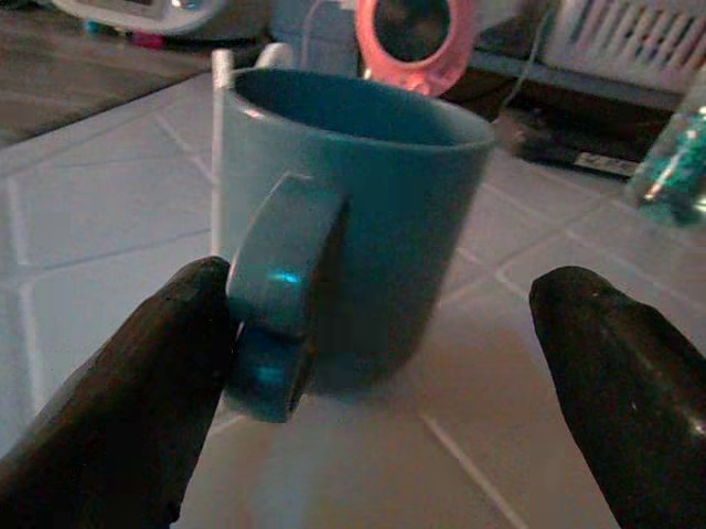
> please estimate depth for the spot at pixel x=685, y=305
(Unit: inches)
10.3 inches.
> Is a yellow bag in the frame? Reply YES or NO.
NO
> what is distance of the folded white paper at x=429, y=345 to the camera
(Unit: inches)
I can't answer that: there isn't a folded white paper in the photo.
> Ranking the handle and the spot at pixel x=463, y=427 by distance from the camera, which comes out farther?
The spot at pixel x=463, y=427 is the more distant one.
> Locate the mug and estimate the distance from the camera (inches).
x=364, y=211, 4.1 inches
